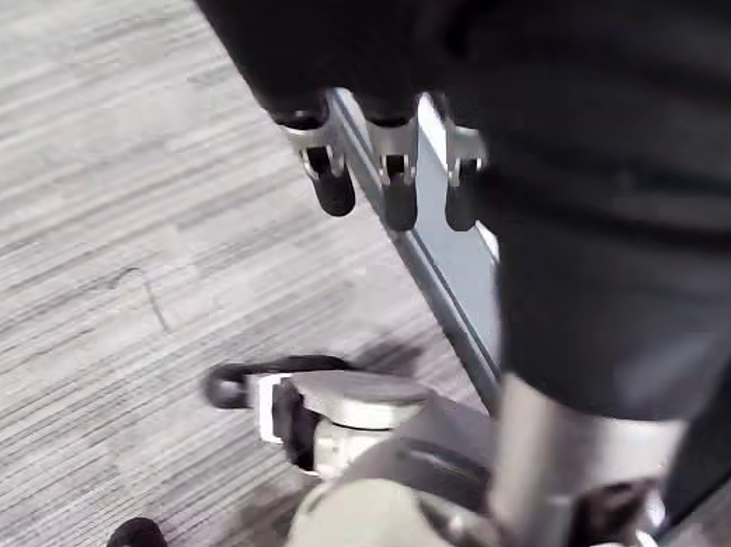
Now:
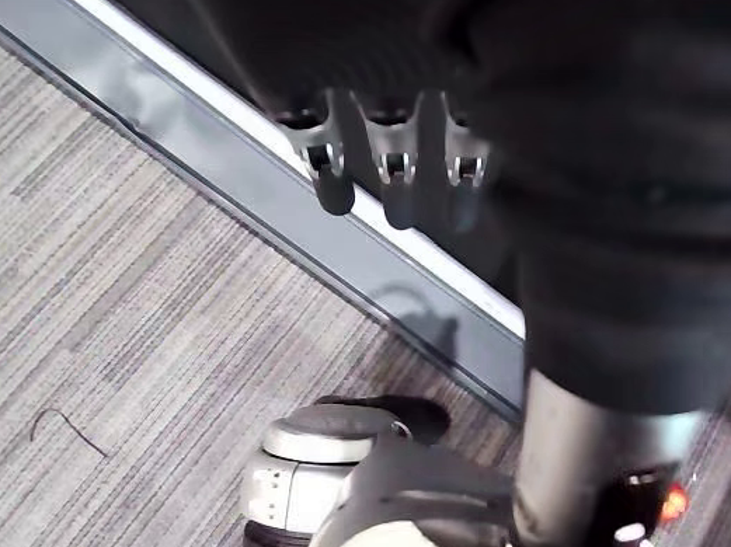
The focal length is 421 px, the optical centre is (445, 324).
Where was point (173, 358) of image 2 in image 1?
[256, 271]
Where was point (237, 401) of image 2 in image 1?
[293, 331]
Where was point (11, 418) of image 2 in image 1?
[102, 262]
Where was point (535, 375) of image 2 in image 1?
on the gripper
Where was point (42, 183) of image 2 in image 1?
[215, 82]
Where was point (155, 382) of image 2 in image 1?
[233, 284]
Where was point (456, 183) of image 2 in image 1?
on the gripper
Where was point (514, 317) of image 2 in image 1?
hidden
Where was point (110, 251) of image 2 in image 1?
[244, 162]
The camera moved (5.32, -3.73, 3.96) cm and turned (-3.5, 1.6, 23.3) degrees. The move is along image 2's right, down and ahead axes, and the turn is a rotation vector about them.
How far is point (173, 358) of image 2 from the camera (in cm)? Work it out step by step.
In image 1: (256, 271)
Lens distortion: small
Without the rotation = (256, 271) rotated by (3.5, -1.6, -23.3) degrees = (230, 328)
Parallax in x = 230 - 173 = 57 px
Pixels from centre = 230 - 445 = -215 px
Depth = (focal length * move right - pixels from centre * move ahead) / parallax = (421 * 5.32 - (-215) * 3.96) / 57 = (2239.72 - (-851.4)) / 57 = 3091.12 / 57 = 54.2 cm
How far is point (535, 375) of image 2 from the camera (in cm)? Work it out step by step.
In image 1: it moves with the camera, so can't triangulate
Estimated depth: about 8.2 cm
